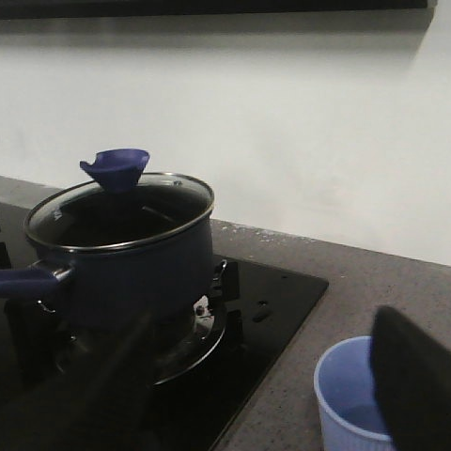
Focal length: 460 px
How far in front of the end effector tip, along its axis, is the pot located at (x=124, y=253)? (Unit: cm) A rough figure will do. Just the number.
23
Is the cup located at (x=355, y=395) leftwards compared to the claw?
Nope
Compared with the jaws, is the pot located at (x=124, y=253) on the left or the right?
left
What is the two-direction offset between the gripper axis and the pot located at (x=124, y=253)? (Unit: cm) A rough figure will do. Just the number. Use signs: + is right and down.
-11, 9
